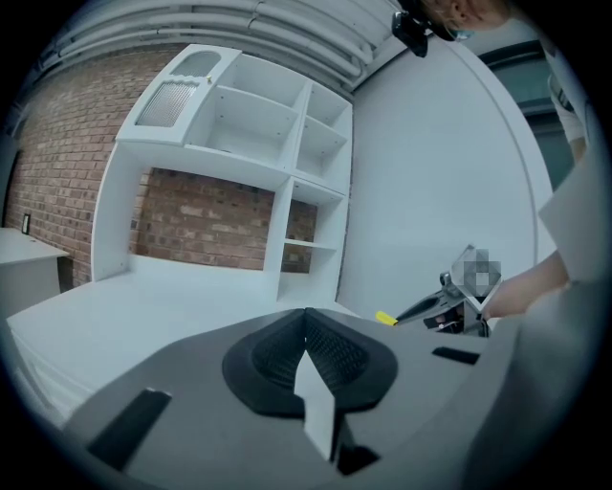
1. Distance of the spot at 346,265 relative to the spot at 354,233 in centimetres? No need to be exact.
Measured point to point, the spot at 354,233 and the spot at 346,265 are 25 cm apart.
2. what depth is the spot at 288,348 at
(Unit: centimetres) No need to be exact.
The estimated depth of the spot at 288,348 from the camera is 8 cm.
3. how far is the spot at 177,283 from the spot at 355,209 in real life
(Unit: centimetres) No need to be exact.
Taking depth into account, the spot at 355,209 and the spot at 177,283 are 117 cm apart.
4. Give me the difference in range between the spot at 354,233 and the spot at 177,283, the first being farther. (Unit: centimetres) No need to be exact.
In this image, the spot at 354,233 is behind the spot at 177,283 by roughly 56 cm.
